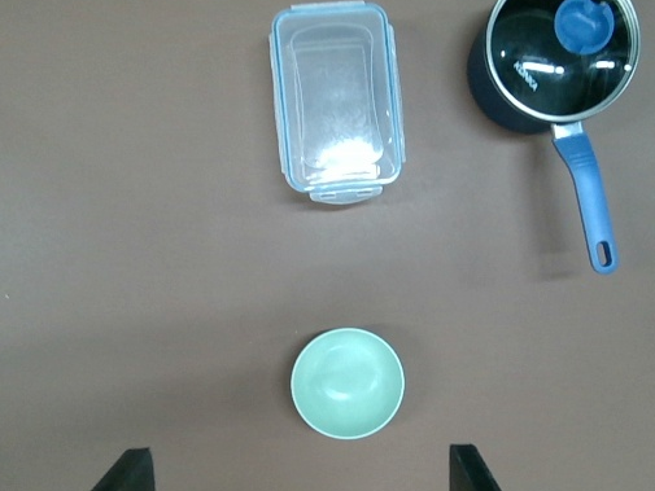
Please tell me the depth of the black pot as seen from the camera. I need it in inches. No need to be exact. 23 inches
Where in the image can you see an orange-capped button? not found
